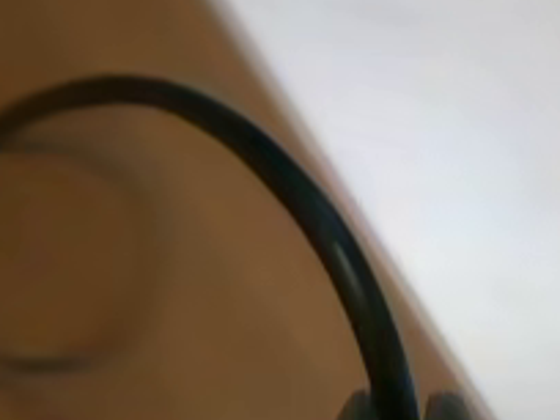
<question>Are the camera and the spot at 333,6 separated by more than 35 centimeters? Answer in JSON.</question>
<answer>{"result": true}</answer>
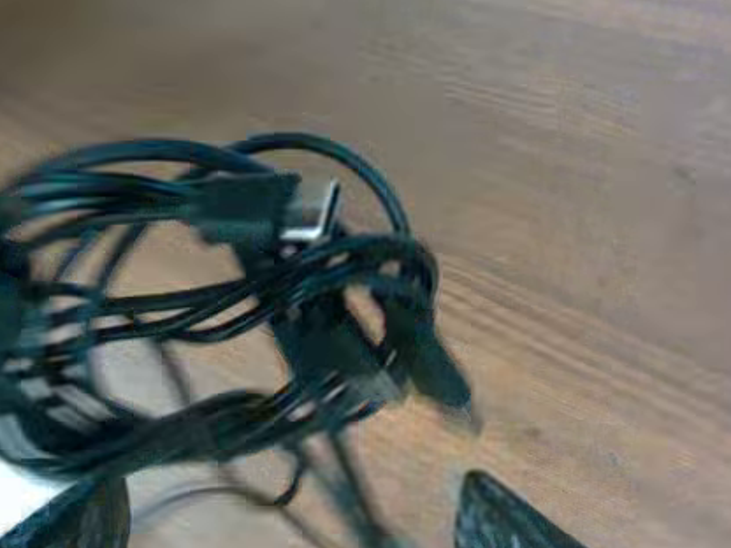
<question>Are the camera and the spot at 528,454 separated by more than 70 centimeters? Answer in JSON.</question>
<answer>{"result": false}</answer>
